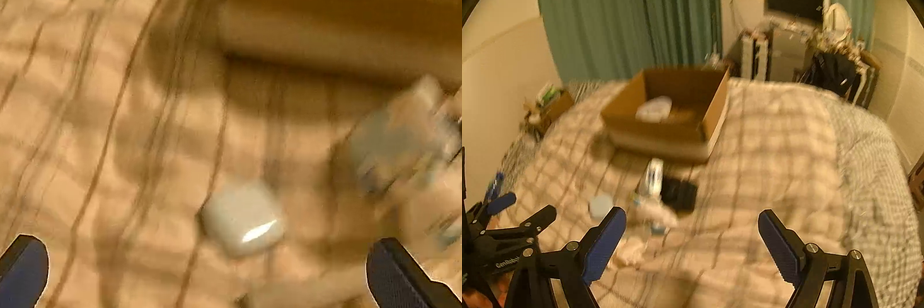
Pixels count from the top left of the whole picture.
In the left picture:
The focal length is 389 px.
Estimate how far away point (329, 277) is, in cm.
20.9
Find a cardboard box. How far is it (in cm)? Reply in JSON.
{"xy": [354, 14], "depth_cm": 25.5}
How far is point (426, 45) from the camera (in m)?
0.257
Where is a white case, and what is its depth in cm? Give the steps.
Pixel: (242, 222)
Endpoints: (223, 187), (260, 250)
Apparent size = sqrt((260 - 223)**2 + (250 - 187)**2) = 73 px
True size ~ 5.0 cm
Depth = focal length * true size / apparent size = 389 * 5.0 / 73 = 26.6 cm
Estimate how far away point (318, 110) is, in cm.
30.7
